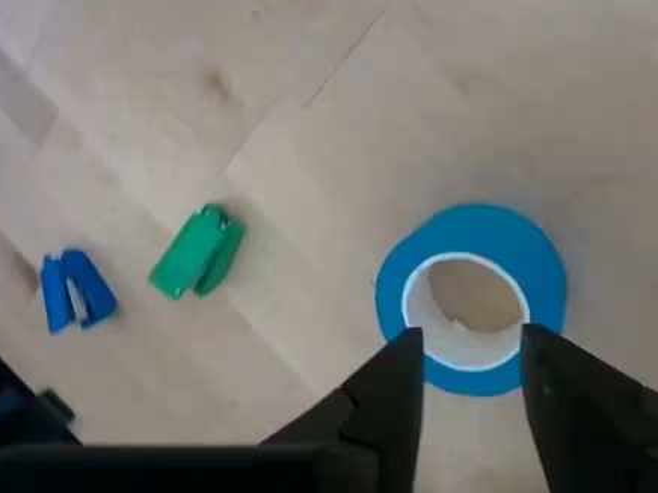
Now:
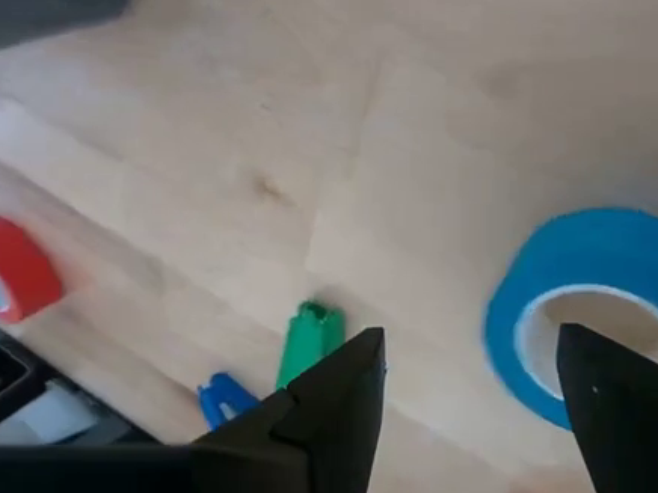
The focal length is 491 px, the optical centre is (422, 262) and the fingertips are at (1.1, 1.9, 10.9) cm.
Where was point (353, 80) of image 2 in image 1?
[348, 23]
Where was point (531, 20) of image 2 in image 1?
[504, 40]
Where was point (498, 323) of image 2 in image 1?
[391, 273]
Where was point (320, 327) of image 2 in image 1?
[220, 233]
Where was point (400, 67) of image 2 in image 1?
[393, 30]
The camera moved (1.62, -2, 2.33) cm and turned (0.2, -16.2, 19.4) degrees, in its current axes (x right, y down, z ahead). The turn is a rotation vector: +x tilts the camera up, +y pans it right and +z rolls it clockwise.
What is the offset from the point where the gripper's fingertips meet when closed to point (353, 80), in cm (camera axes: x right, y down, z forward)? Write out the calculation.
Match in image 1: (348, 23)
Lens distortion: small
Without the rotation = (348, 23) rotated by (-0.2, 16.2, -19.4) degrees = (412, 45)
Shift in x = 412 − 353 = 59 px
Pixels from centre = 412 − 422 = -10 px
Depth = (focal length × move right − pixels from centre × move ahead) ÷ shift = (491 × 1.62 − (-10) × 2.33) ÷ 59 = (795.42 − (-23.3)) ÷ 59 = 818.72 ÷ 59 = 13.9 cm
Right of the camera = (x − centre x) × depth ÷ focal length = (353 − 422) × 13.9 ÷ 491 = -2.0 cm
Down from the camera = (y − centre y) × depth ÷ focal length = (80 − 262) × 13.9 ÷ 491 = -5.2 cm
Offset = (right, down, depth) − fingertips = (-2.0, -5.2, 13.9) − (1.1, 1.9, 10.9) = (-3.1, -7.1, 3.0) cm
Between the fingers? no
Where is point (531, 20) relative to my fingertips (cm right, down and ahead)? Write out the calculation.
Match in image 1: (504, 40)
Lens distortion: small
Without the rotation = (504, 40) rotated by (-0.2, 16.2, -19.4) degrees = (567, -13)
Shift in x = 567 − 531 = 36 px
Pixels from centre = 567 − 422 = 145 px
Depth = (focal length × move right − pixels from centre × move ahead) ÷ shift = (491 × 1.62 − 145 × 2.33) ÷ 36 = (795.42 − 337.85) ÷ 36 = 457.57 ÷ 36 = 12.7 cm
Right of the camera = (x − centre x) × depth ÷ focal length = (531 − 422) × 12.7 ÷ 491 = 2.8 cm
Down from the camera = (y − centre y) × depth ÷ focal length = (20 − 262) × 12.7 ÷ 491 = -6.3 cm
Offset = (right, down, depth) − fingertips = (2.8, -6.3, 12.7) − (1.1, 1.9, 10.9) = (1.7, -8.2, 1.8) cm
Between the fingers? no
